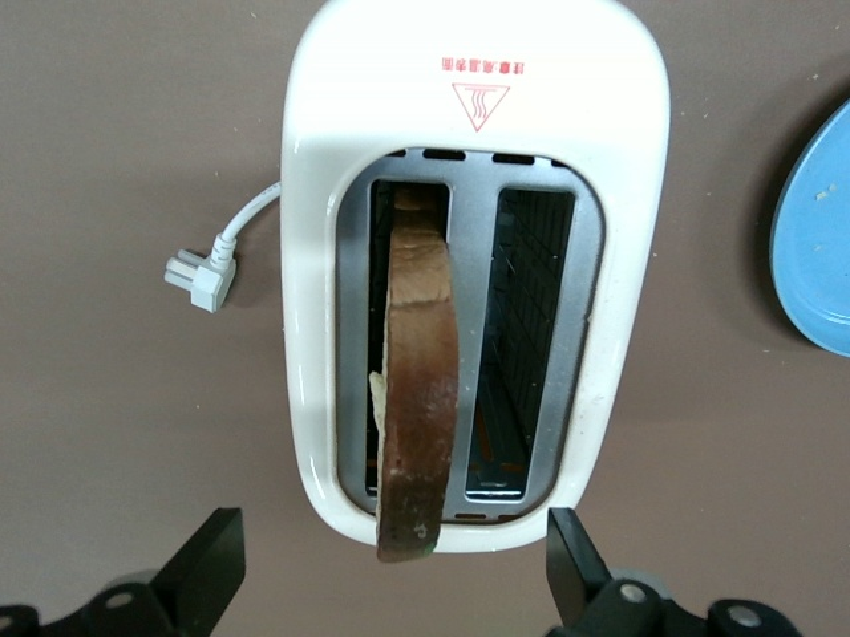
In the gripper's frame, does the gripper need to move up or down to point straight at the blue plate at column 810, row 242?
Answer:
up
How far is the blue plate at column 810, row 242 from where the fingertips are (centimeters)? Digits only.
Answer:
32.3
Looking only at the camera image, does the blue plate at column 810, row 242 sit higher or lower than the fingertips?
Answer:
higher
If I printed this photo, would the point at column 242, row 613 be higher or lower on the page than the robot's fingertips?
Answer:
lower
